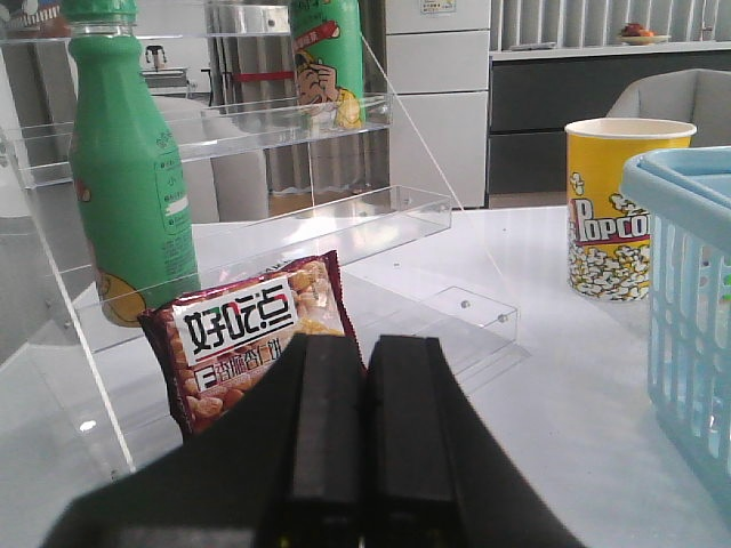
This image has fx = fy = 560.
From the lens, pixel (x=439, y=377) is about 99 mm away.
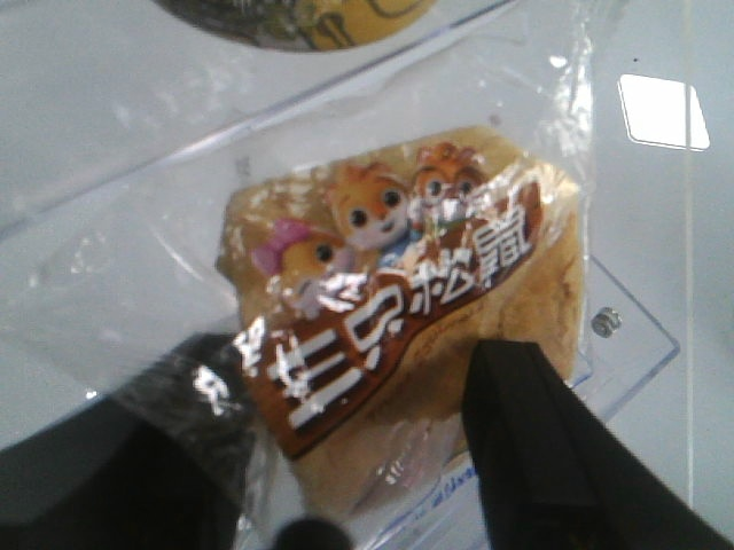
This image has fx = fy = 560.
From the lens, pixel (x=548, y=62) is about 393 mm away.
